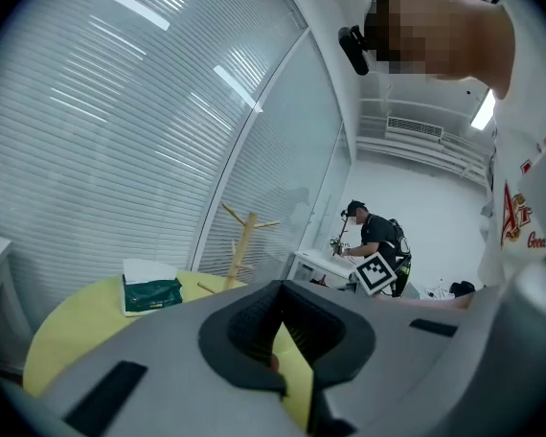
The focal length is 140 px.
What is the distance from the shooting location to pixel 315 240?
181.7cm

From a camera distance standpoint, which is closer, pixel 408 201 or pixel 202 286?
pixel 202 286

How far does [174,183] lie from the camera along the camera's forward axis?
463 mm

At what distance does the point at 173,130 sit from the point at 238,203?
424mm

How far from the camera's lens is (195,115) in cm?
42.0

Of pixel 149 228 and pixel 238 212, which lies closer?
pixel 149 228

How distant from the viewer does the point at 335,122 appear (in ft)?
4.166

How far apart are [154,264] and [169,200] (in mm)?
242

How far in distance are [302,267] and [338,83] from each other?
1949 millimetres

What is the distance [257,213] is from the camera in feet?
2.763

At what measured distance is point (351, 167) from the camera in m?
2.311

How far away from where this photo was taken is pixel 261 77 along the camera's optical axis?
52.1 cm

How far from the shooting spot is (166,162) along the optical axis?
412 millimetres

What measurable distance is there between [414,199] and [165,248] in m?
3.056

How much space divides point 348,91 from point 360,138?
37.16 inches

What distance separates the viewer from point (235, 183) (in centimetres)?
65.8

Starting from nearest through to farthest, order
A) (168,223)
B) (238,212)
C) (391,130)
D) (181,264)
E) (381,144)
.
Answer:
1. (168,223)
2. (181,264)
3. (238,212)
4. (391,130)
5. (381,144)

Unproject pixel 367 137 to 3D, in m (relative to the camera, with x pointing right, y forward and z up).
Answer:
(1.551, 1.906, 1.329)

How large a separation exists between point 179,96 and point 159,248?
556mm

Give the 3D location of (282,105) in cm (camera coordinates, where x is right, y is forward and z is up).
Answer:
(4.7, 68.9, 64.1)

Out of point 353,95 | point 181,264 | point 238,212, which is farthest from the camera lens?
point 353,95

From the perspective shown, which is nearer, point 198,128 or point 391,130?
point 198,128

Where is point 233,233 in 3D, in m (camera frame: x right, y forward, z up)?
(-0.209, 0.749, -0.079)
